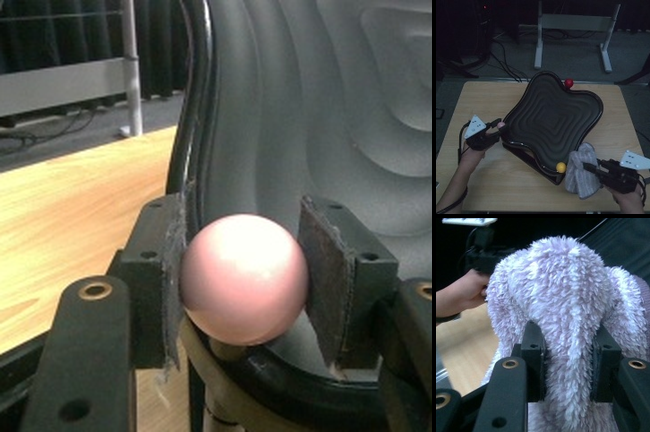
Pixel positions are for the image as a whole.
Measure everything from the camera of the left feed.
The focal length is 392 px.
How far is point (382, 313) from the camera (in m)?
0.073
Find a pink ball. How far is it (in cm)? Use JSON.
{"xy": [241, 277], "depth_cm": 8.7}
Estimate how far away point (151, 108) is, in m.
2.338
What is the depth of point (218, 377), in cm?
10.0
